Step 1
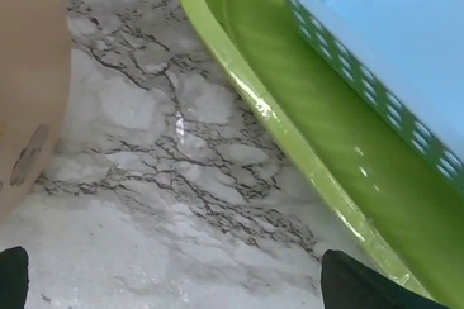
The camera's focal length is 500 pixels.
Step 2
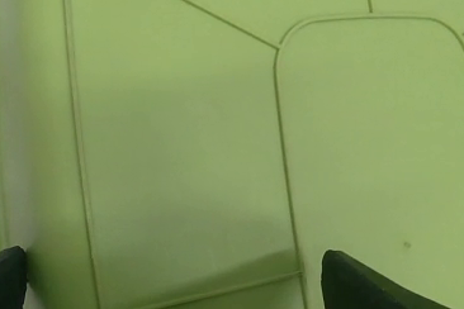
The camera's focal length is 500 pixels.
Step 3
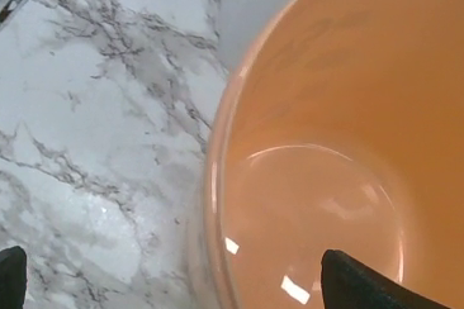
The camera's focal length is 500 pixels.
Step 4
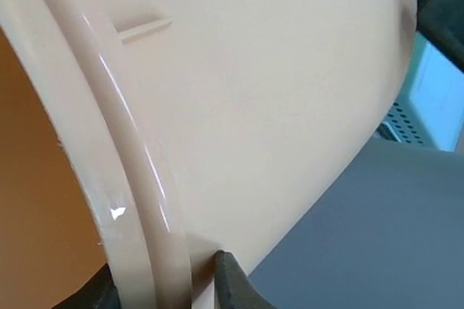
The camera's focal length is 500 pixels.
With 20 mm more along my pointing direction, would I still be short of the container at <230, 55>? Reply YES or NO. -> YES.
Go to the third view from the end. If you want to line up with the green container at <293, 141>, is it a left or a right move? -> Right, as far as I can tell.
